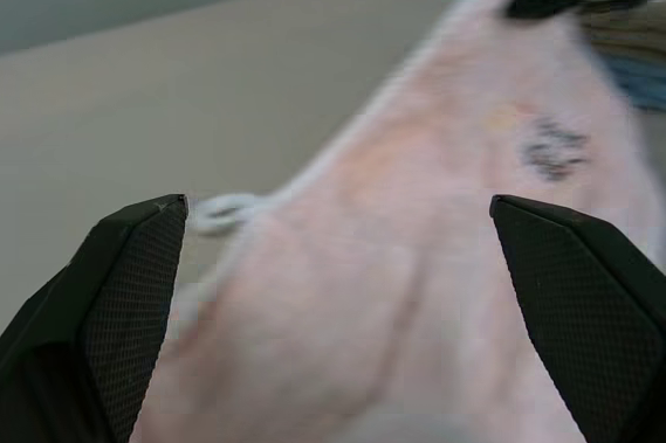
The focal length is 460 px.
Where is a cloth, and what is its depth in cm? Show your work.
Location: (640, 80)
Edges: (631, 101), (636, 60)
Size in the image = √((636 − 631)² + (101 − 60)²) = 41 px
Physical size ≈ 3.5 cm
Depth = focal length × physical size ÷ size in the image = 460 × 3.5 ÷ 41 = 39.3 cm
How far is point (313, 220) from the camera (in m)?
0.263
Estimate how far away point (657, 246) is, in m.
0.240
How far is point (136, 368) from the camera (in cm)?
7.3
